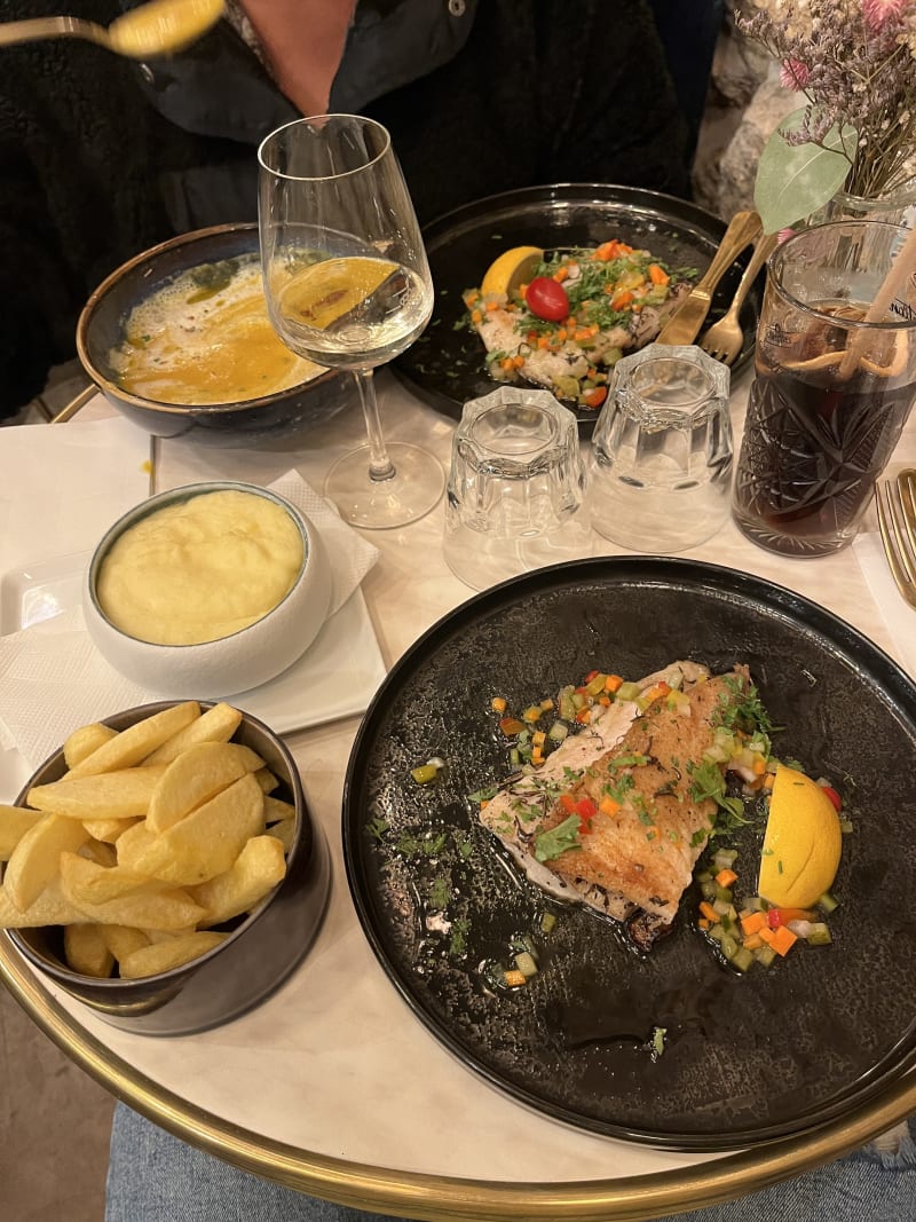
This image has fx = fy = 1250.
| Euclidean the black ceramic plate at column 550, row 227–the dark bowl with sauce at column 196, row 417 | 30.3 cm. |
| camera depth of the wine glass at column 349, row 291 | 63.2 cm. |
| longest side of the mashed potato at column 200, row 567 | 9.9 cm. |
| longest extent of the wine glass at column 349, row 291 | 20.8 cm. |
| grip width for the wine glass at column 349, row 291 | 8.2 cm. |
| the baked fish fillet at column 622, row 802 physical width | 7.6 cm. |
